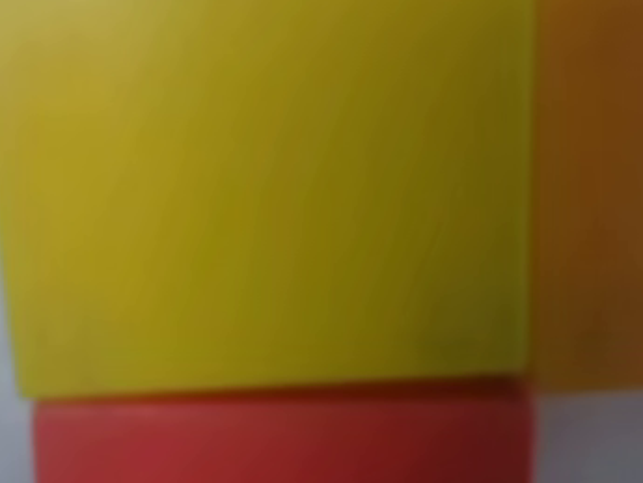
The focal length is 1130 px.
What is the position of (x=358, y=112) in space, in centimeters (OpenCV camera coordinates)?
(0.3, -1.0, 9.4)

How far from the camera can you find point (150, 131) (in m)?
0.092

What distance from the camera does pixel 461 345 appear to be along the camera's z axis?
99 mm

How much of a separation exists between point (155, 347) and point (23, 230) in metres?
0.015

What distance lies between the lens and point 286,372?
0.320ft

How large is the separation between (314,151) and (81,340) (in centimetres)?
2.5

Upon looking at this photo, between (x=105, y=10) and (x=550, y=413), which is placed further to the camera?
(x=550, y=413)

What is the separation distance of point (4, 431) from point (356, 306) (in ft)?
0.210

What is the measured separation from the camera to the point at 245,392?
0.099 meters

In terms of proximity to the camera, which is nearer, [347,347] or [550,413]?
[347,347]

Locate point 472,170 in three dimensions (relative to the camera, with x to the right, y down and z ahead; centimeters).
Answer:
(1.2, -0.6, 9.6)

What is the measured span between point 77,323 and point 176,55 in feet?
0.079

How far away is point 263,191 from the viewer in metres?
0.094

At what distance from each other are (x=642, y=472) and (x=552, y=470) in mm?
11

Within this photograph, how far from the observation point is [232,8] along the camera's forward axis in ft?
0.297

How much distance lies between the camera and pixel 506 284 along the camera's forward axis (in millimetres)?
99

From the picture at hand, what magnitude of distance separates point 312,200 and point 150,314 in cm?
1.7

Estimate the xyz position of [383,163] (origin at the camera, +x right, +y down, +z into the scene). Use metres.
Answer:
(0.005, -0.006, 0.095)

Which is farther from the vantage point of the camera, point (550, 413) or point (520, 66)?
point (550, 413)

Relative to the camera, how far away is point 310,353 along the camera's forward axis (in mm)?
98

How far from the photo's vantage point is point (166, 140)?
0.304 ft
